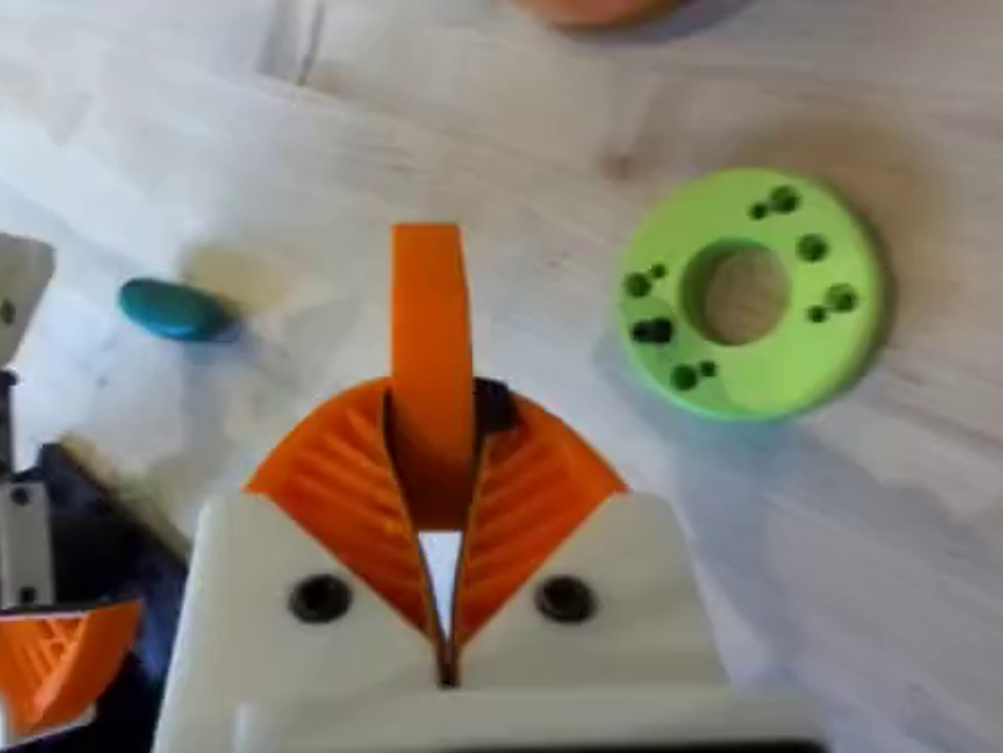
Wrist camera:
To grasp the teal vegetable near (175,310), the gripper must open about 33 mm.
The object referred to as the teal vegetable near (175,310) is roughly 72 mm long.
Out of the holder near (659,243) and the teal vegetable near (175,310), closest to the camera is the holder.
